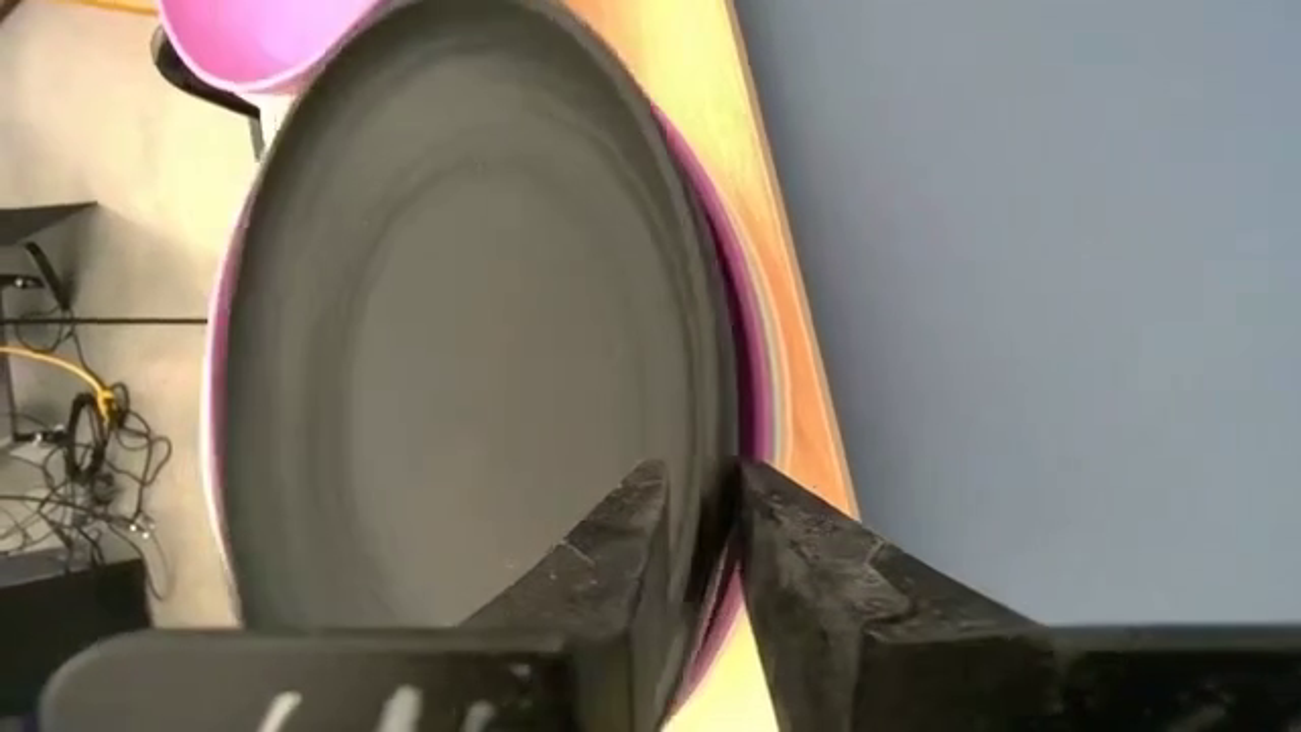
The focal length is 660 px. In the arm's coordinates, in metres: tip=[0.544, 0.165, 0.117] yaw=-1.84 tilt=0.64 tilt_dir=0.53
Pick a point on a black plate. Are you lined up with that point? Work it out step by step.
Black plate: at (450, 324)
Where the gripper would land if lowered straight down: (726, 486)
Gap right in the picture ≈ -0.093 m
Gap up in the picture ≈ 0.039 m
Picture right, in the arm's axes = (cos(yaw), sin(yaw)) = (cos(-1.84), sin(-1.84)) = (-0.266, -0.964)
Picture up, in the arm's axes = (-sin(yaw), cos(yaw)) = (0.964, -0.266)
Move = gap right * picture right + gap up * picture up = -0.093 * (-0.266, -0.964) + 0.039 * (0.964, -0.266) = (0.062, 0.079) m
Target = tip + move = (0.544, 0.165) + (0.062, 0.079) = (0.606, 0.244) m
Length of the move = sqrt(0.062^2 + 0.079^2) = 0.100 m
Lined up (within 0.02 m)? 0.100 >= 0.02, so no
